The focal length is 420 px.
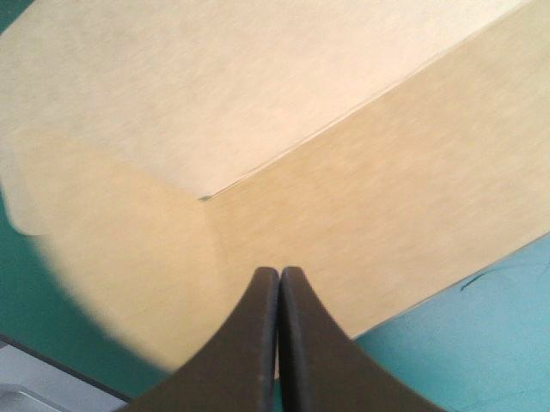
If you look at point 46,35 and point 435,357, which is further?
point 46,35

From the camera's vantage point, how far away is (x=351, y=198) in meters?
0.200

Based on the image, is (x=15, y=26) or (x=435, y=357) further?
(x=15, y=26)

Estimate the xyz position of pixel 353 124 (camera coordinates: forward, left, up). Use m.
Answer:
(0.213, -0.040, 0.031)

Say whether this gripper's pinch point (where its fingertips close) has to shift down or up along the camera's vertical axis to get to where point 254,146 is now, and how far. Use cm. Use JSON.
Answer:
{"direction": "up", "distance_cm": 5.3}

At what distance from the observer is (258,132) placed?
0.221 meters

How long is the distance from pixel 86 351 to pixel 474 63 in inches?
9.15

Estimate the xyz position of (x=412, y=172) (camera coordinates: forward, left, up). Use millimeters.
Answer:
(197, -64, 6)

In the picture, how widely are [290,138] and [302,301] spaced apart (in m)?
0.132

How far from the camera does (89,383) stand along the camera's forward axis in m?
0.205

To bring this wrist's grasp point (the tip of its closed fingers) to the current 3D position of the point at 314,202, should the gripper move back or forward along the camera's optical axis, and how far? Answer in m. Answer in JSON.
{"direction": "forward", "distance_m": 0.082}

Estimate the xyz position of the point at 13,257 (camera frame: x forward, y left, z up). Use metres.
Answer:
(0.224, 0.136, -0.037)

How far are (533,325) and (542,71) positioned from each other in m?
0.112

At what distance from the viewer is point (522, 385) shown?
0.173 metres

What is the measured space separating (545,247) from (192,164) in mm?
168

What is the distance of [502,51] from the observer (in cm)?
20.4

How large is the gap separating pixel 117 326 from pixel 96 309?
0.56 inches

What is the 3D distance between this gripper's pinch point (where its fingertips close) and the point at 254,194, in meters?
0.097

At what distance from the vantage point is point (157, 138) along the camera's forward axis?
0.228 meters

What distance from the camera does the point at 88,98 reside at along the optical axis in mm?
236

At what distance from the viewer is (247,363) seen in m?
0.073

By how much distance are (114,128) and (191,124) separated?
0.043 meters

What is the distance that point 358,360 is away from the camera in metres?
0.075

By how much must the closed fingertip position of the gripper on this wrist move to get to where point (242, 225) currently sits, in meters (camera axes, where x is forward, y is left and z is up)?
(0.089, 0.017, 0.013)
